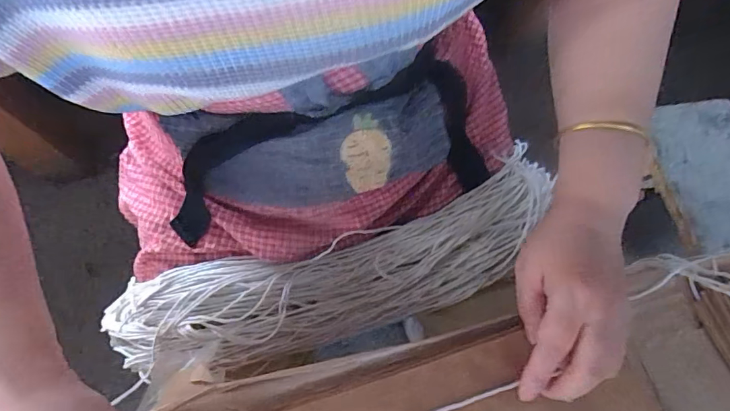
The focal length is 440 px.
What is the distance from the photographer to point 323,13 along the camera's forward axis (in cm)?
23.7

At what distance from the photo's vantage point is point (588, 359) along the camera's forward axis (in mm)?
273

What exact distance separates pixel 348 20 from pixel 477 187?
264mm

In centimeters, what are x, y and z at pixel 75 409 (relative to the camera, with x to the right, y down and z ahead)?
(-16.6, 11.7, 25.0)

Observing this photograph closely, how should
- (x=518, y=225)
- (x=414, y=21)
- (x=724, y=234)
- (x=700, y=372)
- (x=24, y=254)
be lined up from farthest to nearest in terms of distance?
1. (x=724, y=234)
2. (x=518, y=225)
3. (x=700, y=372)
4. (x=24, y=254)
5. (x=414, y=21)

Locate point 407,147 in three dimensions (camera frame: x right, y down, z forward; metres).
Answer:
(0.035, -0.048, 0.363)

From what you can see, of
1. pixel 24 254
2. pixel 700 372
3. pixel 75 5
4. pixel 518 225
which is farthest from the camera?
pixel 518 225

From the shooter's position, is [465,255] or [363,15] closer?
[363,15]

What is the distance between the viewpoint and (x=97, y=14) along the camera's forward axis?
0.218 m

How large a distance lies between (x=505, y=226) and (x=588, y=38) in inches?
7.27

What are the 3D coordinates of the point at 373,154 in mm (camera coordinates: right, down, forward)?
(7, -41, 357)

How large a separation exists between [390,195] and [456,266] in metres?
0.104

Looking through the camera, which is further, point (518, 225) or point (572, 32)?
point (518, 225)

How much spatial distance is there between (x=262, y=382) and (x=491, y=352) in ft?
0.547

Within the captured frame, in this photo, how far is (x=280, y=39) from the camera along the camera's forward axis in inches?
9.58

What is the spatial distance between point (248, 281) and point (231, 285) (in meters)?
0.015

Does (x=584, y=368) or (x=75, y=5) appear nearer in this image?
(x=75, y=5)

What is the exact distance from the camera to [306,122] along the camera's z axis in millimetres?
333

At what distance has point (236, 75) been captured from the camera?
0.252 meters

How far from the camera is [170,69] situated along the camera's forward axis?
243 millimetres

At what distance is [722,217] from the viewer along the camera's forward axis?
628 mm

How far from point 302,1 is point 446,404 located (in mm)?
269

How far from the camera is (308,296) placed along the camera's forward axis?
0.435 m
